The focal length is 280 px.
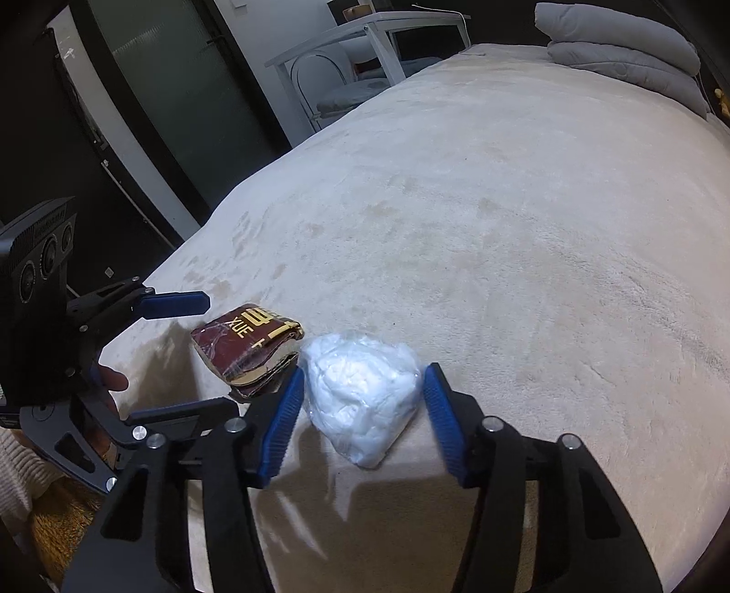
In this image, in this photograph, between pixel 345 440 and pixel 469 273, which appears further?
pixel 469 273

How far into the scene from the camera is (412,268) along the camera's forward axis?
160 mm

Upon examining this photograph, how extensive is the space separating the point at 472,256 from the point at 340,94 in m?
1.27

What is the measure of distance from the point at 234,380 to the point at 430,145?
0.26m

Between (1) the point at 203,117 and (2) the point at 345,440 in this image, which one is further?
(1) the point at 203,117

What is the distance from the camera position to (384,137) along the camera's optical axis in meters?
0.28

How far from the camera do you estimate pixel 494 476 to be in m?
0.05

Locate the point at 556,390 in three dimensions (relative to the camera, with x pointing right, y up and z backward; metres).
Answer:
(0.086, -0.039, -0.097)

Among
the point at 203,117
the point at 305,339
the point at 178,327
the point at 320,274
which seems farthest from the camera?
the point at 203,117

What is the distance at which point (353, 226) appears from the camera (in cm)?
19.7

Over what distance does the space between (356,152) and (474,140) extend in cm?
12.7

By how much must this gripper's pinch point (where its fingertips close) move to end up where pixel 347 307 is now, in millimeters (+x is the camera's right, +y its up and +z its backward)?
(-9, 34, -34)

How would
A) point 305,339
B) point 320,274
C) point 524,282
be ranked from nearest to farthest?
1. point 524,282
2. point 305,339
3. point 320,274

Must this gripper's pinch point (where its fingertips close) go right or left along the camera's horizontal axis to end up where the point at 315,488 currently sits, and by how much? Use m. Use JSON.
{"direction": "left", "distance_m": 0.023}

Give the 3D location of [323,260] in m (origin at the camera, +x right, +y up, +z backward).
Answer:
(-0.026, 0.030, -0.193)

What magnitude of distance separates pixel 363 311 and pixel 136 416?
0.429ft

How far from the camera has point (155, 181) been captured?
0.94 m

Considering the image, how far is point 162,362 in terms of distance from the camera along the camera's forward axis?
19.8 centimetres

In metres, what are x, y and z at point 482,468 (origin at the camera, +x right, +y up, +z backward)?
(0.032, -0.045, -0.061)

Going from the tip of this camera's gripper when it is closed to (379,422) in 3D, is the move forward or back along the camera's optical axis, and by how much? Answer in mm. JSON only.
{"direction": "back", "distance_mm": 34}

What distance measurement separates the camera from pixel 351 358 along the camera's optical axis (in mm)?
105

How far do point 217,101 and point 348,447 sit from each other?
1584mm

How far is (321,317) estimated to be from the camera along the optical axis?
0.17 meters

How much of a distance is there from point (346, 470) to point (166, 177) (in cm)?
142.5

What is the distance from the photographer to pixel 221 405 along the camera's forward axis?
11.0 centimetres

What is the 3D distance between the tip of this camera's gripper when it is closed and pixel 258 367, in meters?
0.06

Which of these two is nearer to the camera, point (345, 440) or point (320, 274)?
point (345, 440)
